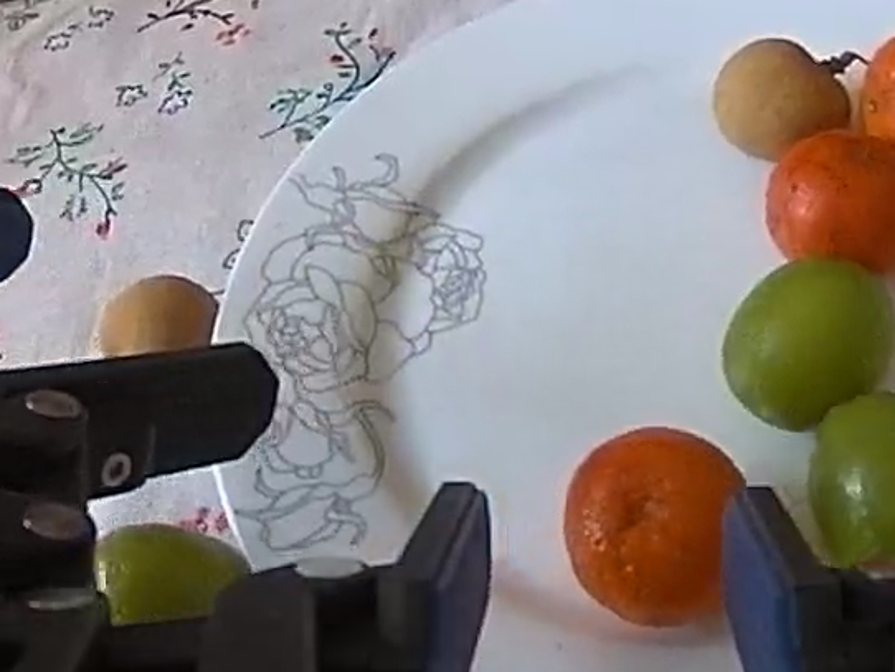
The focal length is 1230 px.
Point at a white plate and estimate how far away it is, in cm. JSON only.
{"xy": [509, 258], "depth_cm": 26.9}
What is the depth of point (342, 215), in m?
0.275
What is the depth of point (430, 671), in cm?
9.5
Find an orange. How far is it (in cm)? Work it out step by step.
Pixel: (646, 497)
Endpoints: (629, 621), (666, 428)
Size in the image = √((666 − 629)² + (621 − 428)²) = 197 px
True size ≈ 3.3 cm
Depth = focal length × true size / size in the image = 1230 × 3.3 / 197 = 20.6 cm
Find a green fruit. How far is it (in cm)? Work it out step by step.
Pixel: (811, 334)
Endpoints: (730, 389), (885, 288)
Size in the image = √((885 − 730)² + (389 − 288)²) = 185 px
True size ≈ 3.4 cm
Depth = focal length × true size / size in the image = 1230 × 3.4 / 185 = 22.6 cm
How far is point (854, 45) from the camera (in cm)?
28.6
